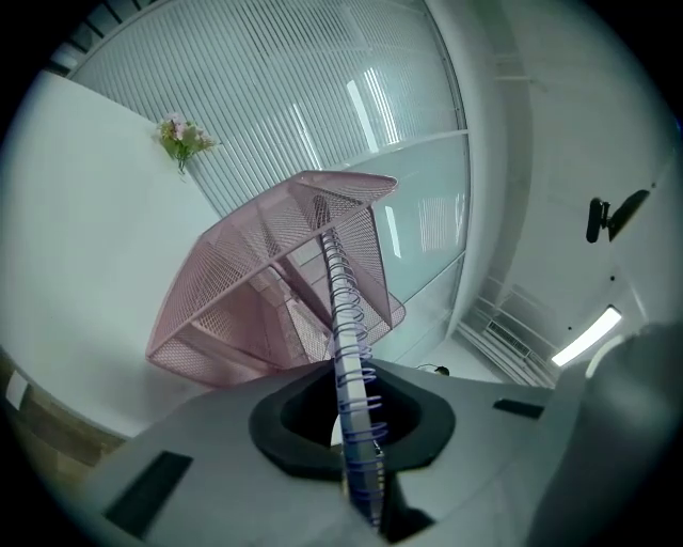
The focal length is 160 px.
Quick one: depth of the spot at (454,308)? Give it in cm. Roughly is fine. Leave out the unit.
205
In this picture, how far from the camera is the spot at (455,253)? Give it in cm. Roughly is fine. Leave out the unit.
136
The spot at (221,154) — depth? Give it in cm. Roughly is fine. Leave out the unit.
38
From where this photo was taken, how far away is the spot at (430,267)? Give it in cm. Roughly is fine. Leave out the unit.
125
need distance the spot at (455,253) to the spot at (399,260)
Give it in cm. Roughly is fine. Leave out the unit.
78
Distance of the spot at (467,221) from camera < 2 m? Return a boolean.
true
